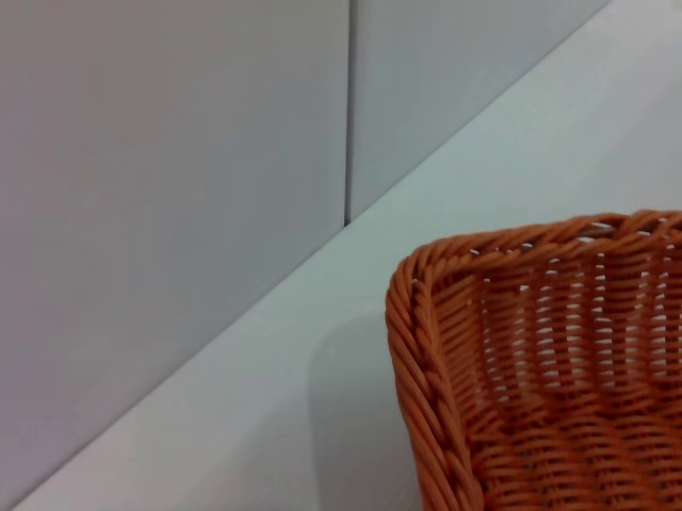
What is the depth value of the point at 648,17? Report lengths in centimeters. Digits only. 61.9
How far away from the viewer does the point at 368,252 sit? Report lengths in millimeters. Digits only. 437
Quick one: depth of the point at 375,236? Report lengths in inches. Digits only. 17.5
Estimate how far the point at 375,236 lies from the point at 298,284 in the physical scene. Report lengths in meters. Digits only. 0.066
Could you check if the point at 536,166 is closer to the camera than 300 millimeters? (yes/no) no
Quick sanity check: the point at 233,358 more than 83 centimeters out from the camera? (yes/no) no
